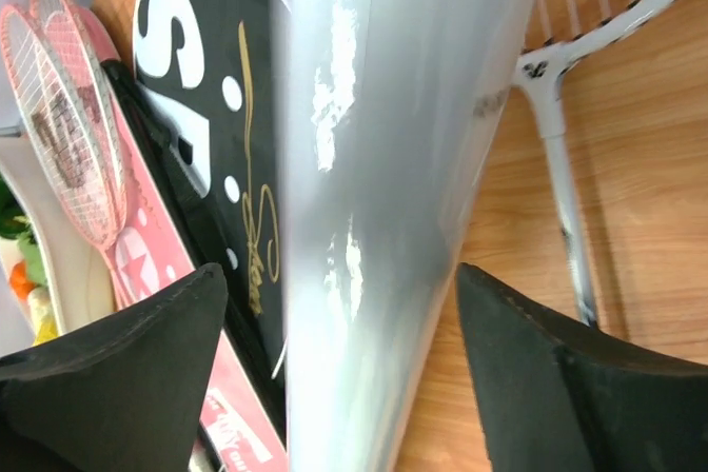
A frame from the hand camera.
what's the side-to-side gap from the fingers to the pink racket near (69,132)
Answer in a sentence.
The sideways correction needed to align the end effector with the pink racket near (69,132) is 260 mm left.
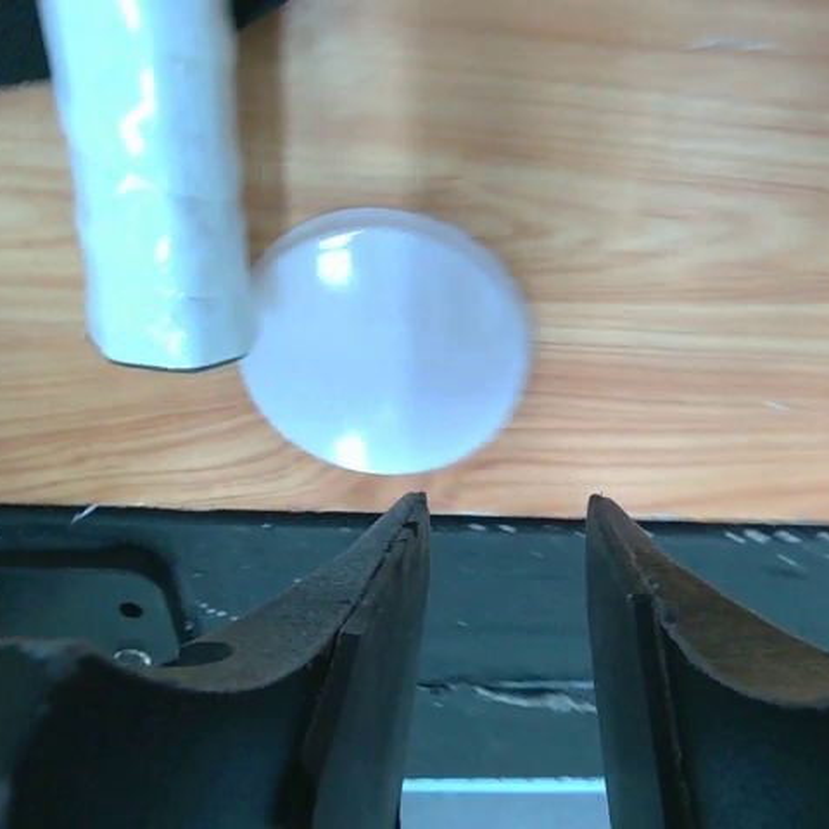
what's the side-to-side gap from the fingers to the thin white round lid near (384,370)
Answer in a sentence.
The sideways correction needed to align the end effector with the thin white round lid near (384,370) is 28 mm left.
